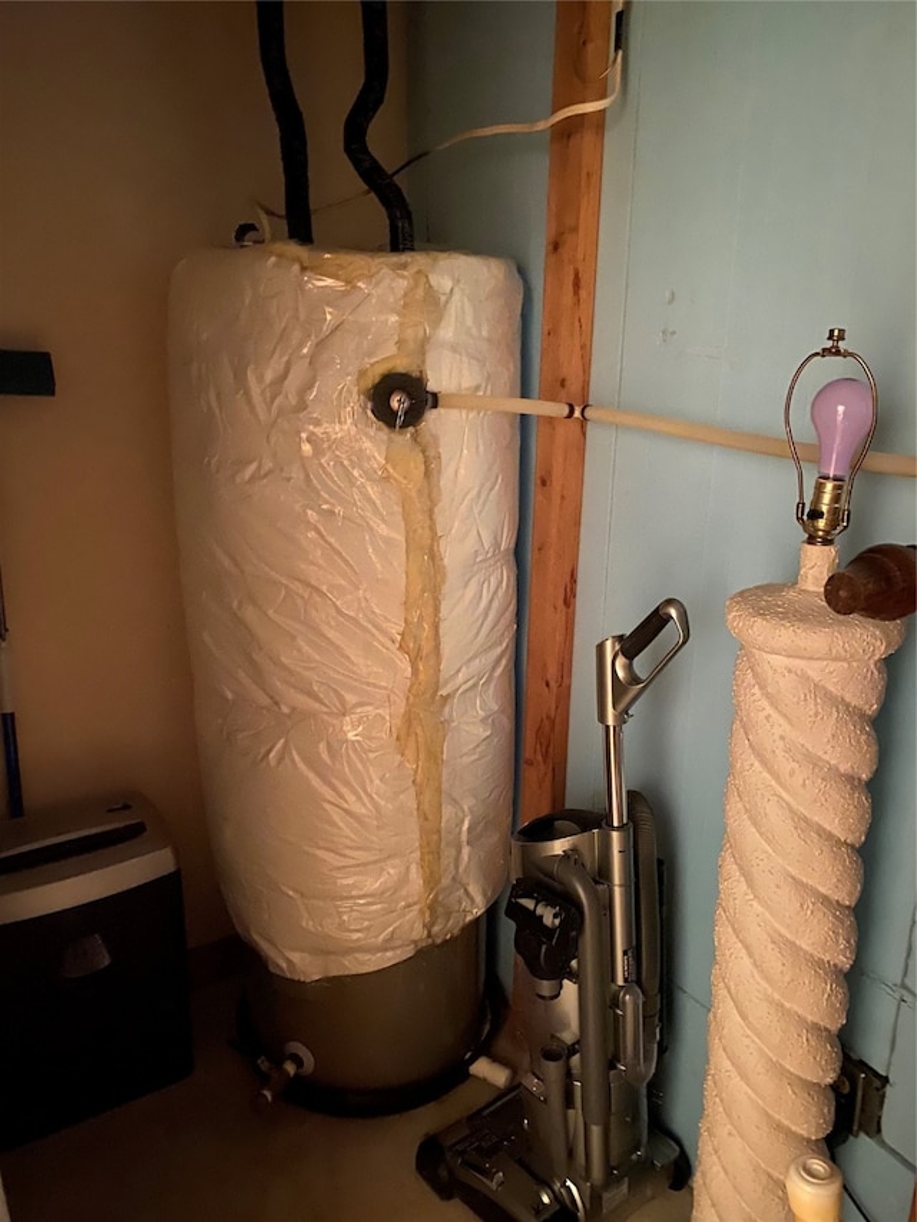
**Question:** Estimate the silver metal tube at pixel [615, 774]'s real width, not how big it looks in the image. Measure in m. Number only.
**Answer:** 0.03

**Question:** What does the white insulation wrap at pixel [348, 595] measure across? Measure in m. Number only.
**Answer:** 0.56

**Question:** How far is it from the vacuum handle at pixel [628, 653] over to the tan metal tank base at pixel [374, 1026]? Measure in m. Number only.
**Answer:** 0.97

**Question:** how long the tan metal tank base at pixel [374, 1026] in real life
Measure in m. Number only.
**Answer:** 0.47

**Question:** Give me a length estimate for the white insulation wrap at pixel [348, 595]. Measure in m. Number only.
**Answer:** 1.21

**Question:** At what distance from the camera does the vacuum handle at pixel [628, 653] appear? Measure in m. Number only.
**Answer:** 2.15

